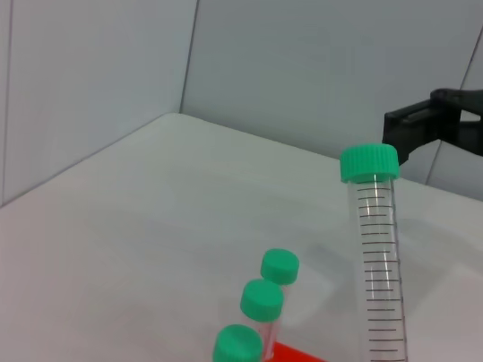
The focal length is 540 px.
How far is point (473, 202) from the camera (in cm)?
75.0
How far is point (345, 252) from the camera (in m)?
0.55
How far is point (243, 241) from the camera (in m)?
0.53
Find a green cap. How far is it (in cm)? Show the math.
Pixel: (263, 297)
Endpoints: (257, 321), (267, 280)
Span in the image = √((267 - 257)² + (321 - 280)²) = 42 px
Actual span ≈ 2.1 cm
Depth = focal length · actual span / span in the image = 540 · 2.1 / 42 = 27.0 cm
